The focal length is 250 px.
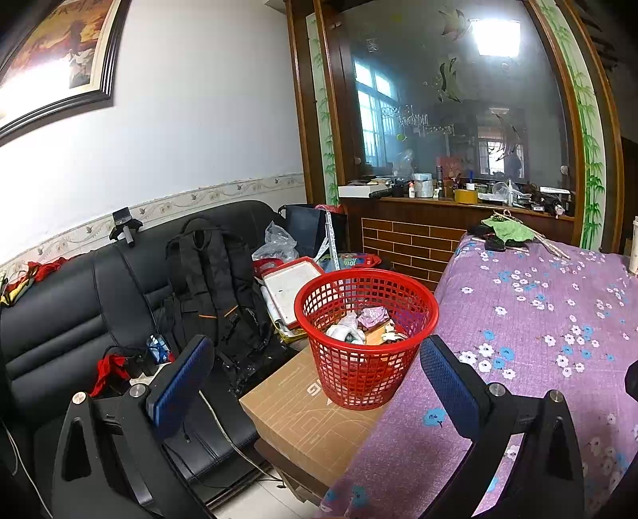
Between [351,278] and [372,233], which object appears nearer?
[351,278]

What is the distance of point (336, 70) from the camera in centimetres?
109.4

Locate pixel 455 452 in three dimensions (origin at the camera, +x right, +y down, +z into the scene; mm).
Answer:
(119, 161, 140)

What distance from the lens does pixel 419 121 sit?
1027 mm

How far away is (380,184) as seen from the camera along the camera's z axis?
3.859 ft

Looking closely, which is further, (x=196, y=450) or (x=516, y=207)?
(x=516, y=207)

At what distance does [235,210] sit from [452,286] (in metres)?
1.084

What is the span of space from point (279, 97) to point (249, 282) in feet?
4.576

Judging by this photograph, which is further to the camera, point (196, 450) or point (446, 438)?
point (196, 450)

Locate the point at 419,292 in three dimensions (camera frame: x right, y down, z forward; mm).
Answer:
(163, 42, 368)

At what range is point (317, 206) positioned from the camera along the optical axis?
1.327 m

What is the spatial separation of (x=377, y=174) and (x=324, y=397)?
49.29 inches

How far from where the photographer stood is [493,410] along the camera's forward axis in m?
0.053

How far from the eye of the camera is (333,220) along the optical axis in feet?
4.037

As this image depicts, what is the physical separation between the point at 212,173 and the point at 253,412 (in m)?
1.255

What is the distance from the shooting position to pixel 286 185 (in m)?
1.651

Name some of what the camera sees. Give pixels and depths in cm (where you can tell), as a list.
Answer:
- black backpack (215, 287): 75.9 cm
- cardboard box (315, 419): 34.6 cm
- red mesh basket (367, 343)
- black leather sofa (60, 319)

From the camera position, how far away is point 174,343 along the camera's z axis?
696mm
